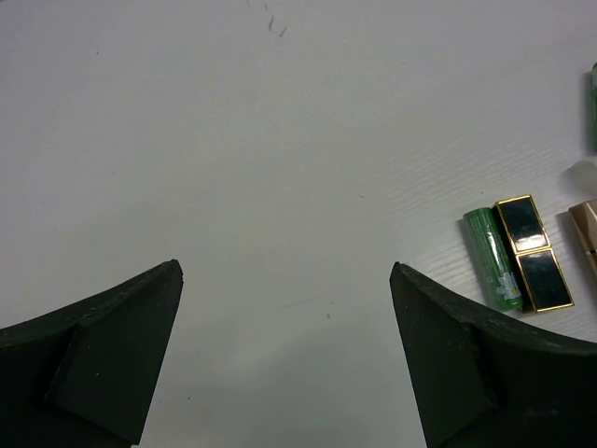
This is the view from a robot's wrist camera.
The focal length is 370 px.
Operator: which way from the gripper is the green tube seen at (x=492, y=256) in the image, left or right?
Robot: Right.
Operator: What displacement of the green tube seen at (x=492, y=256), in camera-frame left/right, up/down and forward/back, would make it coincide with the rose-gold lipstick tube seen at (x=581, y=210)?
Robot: Right 5.7 cm; up 3.0 cm; back 0.4 cm.
